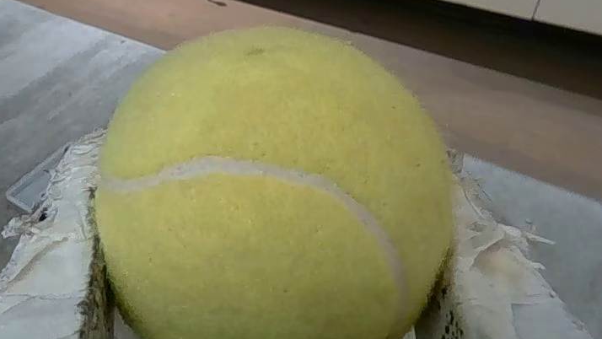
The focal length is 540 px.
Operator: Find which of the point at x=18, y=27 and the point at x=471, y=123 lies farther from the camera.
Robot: The point at x=18, y=27.
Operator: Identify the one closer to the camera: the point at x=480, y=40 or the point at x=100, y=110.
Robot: The point at x=100, y=110.
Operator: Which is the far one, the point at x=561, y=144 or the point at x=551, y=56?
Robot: The point at x=551, y=56.
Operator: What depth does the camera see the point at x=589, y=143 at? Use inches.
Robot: 45.7 in.
